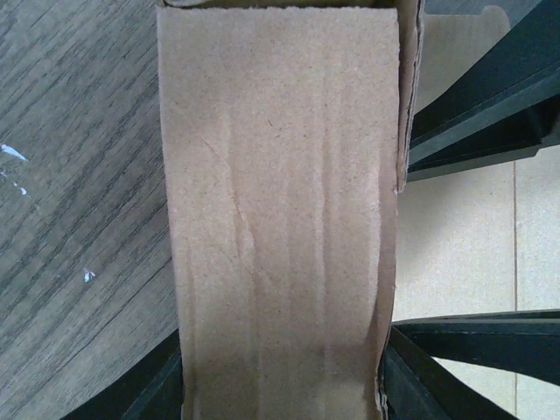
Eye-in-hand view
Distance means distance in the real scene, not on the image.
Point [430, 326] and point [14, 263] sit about 18 cm from each other.
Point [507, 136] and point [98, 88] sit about 16 cm from each other.
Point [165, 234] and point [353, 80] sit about 12 cm from each other.
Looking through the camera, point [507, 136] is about 11 cm away.
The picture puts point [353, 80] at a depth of 7 cm.
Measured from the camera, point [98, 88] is 15 cm away.
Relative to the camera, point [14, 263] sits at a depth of 16 cm.
